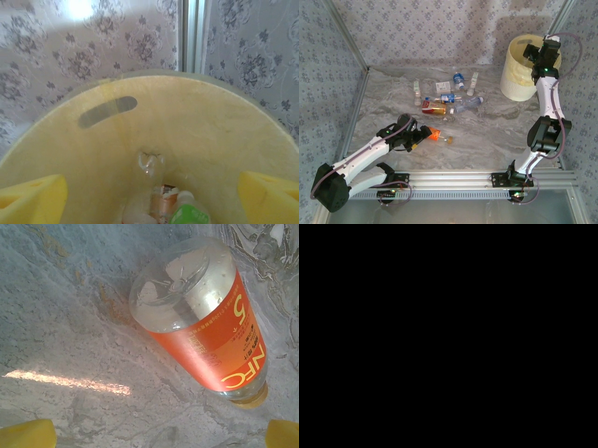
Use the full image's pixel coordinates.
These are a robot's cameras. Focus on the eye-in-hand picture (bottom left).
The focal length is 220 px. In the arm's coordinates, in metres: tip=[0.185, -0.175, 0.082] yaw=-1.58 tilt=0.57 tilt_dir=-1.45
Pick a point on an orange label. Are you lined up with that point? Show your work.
Orange label: at (203, 328)
Going straight down, the gripper lands at: (104, 369)
Gap right in the picture ≈ 0.035 m
Gap up in the picture ≈ 0.037 m
Picture right, in the arm's axes = (cos(yaw), sin(yaw)) = (cos(-1.58), sin(-1.58)) = (-0.009, -1.000)
Picture up, in the arm's axes = (-sin(yaw), cos(yaw)) = (1.000, -0.009)
Move = gap right × picture right + gap up × picture up = 0.035 × (-0.009, -1.000) + 0.037 × (1.000, -0.009) = (0.037, -0.035) m
Target = tip + move = (0.185, -0.175) + (0.037, -0.035) = (0.222, -0.210) m
Distance to move = √(0.037² + (-0.035)²) = 0.051 m
Lined up (within 0.02 m)? 0.051 ≥ 0.02, so no
